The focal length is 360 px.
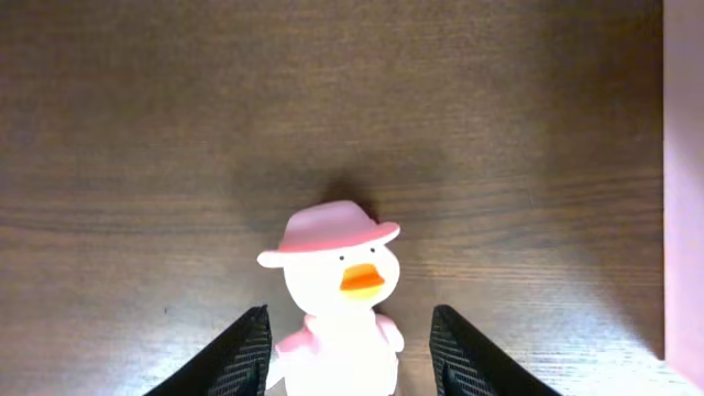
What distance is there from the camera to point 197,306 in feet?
0.689

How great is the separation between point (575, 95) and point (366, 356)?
16.2 cm

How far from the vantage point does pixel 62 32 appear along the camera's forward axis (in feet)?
0.674

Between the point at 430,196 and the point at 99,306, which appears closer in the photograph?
the point at 430,196

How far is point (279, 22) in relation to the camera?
19.0 cm

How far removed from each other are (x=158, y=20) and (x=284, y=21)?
73 millimetres

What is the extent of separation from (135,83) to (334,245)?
15.5cm

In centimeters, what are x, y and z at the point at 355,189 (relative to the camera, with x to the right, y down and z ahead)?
(0.1, -0.5, 19.3)

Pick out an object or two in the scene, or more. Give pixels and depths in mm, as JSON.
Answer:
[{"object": "pink hat", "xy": [328, 227], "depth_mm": 158}]

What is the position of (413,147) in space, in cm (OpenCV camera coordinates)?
(3.1, -2.7, 18.8)

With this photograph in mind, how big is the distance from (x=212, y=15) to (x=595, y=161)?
0.215 meters

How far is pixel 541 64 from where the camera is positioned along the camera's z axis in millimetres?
177

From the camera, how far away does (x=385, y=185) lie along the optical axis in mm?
191

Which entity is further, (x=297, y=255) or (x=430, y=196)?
(x=430, y=196)

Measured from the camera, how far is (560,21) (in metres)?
0.174

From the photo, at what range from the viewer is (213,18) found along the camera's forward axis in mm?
194

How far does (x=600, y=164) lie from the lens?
178mm
